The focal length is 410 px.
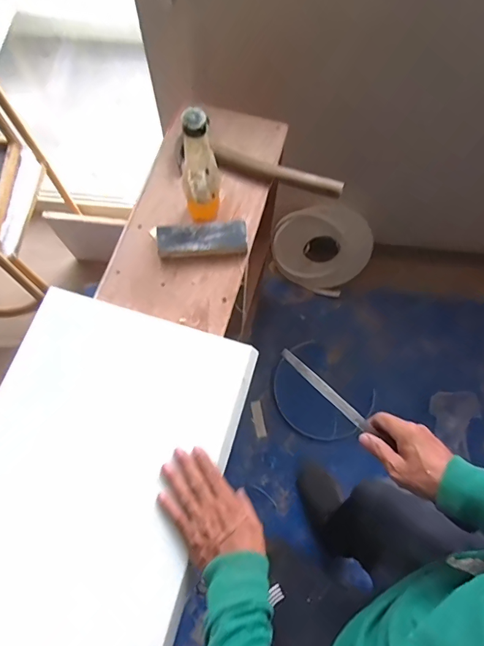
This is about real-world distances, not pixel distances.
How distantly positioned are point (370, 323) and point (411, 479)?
1.117 m

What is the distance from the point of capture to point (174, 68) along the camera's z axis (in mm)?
927

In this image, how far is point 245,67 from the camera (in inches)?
52.97

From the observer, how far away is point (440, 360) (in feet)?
4.911

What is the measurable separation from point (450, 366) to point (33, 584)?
139.0cm

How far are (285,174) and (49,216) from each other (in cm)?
85.9

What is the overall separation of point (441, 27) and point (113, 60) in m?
1.222

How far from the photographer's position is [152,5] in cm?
80.1

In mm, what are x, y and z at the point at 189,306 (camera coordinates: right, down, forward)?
(-80, -26, 630)

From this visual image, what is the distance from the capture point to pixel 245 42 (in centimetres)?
123.8

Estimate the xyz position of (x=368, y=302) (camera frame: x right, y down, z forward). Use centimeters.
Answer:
(46.9, -7.6, 153.2)

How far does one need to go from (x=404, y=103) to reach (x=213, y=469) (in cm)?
121.3

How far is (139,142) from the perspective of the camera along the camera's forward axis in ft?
5.801

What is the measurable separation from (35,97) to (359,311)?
144.6cm

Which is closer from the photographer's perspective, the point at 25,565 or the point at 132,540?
the point at 25,565

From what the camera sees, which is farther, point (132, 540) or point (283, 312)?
point (283, 312)

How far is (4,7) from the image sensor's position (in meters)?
1.798

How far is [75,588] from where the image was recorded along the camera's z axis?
90.0 cm

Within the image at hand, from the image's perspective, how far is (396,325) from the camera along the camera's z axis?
1.529 m

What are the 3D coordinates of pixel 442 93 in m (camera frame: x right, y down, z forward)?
(0.549, -0.630, 1.133)

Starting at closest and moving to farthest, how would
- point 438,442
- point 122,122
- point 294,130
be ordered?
point 438,442 → point 294,130 → point 122,122

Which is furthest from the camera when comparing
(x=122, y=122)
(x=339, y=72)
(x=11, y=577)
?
(x=122, y=122)
